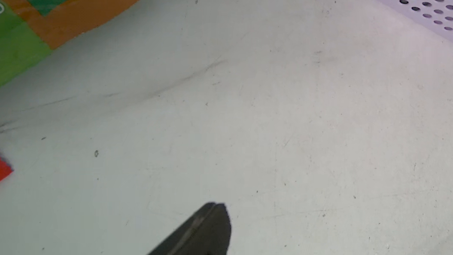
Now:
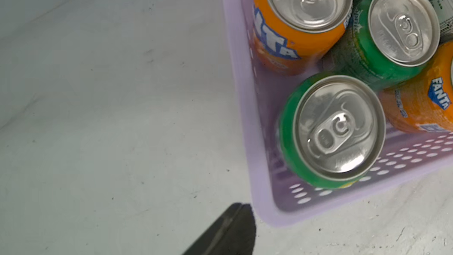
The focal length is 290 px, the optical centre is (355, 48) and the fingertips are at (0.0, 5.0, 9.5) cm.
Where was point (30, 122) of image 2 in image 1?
[210, 84]
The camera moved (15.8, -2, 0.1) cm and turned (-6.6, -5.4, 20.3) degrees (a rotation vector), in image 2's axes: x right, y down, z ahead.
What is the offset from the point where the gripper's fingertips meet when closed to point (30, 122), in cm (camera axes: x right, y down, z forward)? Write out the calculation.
Same point in image 1: (210, 84)
Lens distortion: small
Without the rotation = (210, 84) rotated by (6.6, 5.4, -20.3) degrees = (259, 91)
Parallax in x = 259 - 30 = 229 px
Pixels from centre = 259 - 355 = -96 px
Depth = (focal length × move right - pixels from centre × move ahead) / parallax = (290 × 15.8 - (-96) × 0.1) / 229 = (4582 - (-9.6)) / 229 = 4591.6 / 229 = 20.1 cm
Right of the camera ≈ -22.6 cm
Down from the camera ≈ 4.8 cm
From the fingertips = (right, down, depth) - fingertips = (-22.6, 4.8, 20.1) - (0.0, 5.0, 9.5) = (-22.6, -0.2, 10.6) cm
If I closed now, would that point be between the fingertips? no
